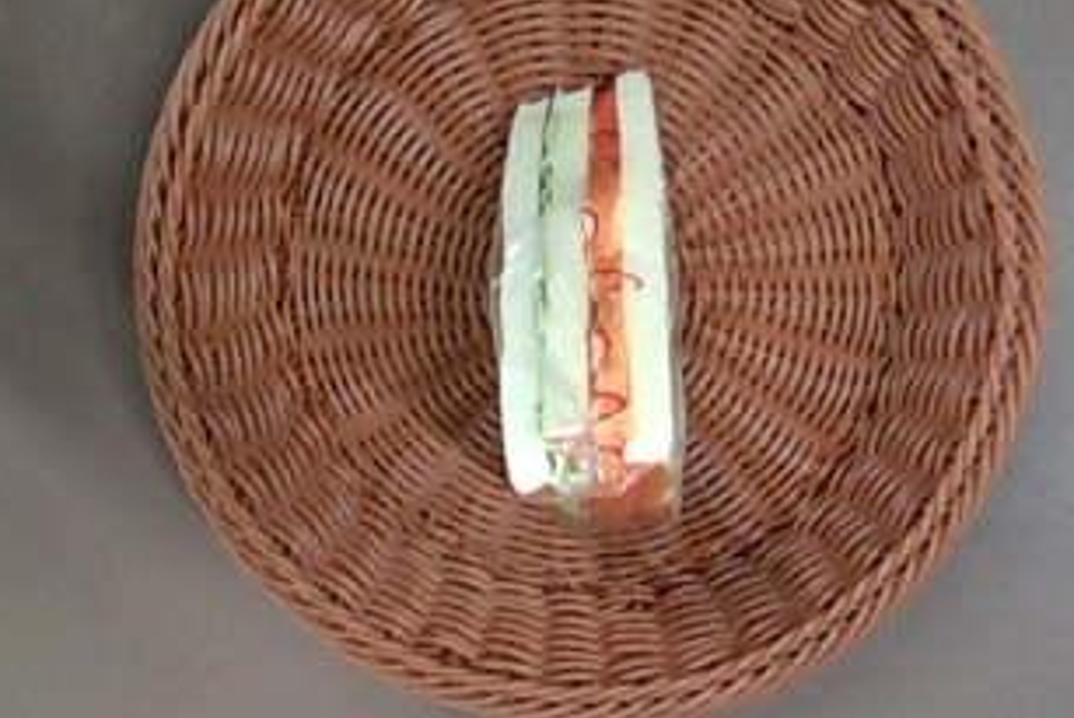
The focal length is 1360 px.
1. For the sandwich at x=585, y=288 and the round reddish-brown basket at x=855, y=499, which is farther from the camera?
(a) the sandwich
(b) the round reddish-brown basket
b
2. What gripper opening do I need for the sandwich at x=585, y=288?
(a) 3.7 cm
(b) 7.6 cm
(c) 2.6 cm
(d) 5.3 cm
d
